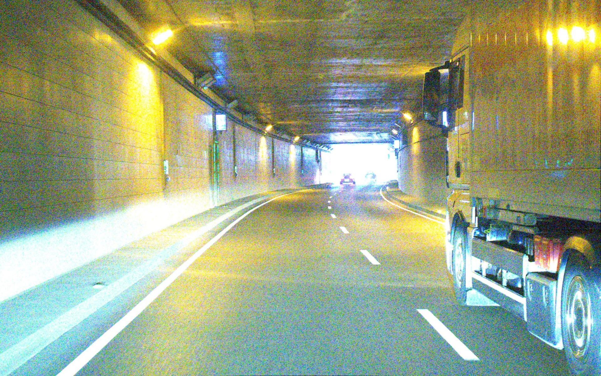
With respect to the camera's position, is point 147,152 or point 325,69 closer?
point 147,152

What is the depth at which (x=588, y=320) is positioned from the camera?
749cm

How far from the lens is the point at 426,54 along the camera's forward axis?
2901 centimetres

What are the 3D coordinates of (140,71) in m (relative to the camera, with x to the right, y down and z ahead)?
(-2.93, -2.07, 19.88)

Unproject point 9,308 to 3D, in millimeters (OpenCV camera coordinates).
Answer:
(-2823, 1206, 10470)

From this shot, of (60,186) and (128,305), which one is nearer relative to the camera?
(128,305)

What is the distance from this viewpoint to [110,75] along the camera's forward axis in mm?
16698

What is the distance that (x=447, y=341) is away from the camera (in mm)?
9542

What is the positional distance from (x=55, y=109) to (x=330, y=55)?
16695mm

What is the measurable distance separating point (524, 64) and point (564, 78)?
4.17 feet

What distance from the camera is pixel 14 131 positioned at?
11.0 m

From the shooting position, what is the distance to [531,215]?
29.7 feet

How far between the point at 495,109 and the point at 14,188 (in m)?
4.91

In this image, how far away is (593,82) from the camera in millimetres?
7043

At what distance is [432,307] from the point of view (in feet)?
39.5

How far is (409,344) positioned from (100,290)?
13.8ft

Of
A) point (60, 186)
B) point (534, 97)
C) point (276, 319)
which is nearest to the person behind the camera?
point (534, 97)

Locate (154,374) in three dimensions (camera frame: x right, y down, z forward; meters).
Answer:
(-1.07, 1.40, 7.98)

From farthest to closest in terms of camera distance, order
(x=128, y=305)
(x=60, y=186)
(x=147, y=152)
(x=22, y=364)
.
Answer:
(x=147, y=152)
(x=60, y=186)
(x=128, y=305)
(x=22, y=364)

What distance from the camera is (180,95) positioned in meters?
26.3

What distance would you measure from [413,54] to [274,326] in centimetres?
1946

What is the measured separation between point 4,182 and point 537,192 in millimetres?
5155

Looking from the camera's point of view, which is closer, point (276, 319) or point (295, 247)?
point (276, 319)
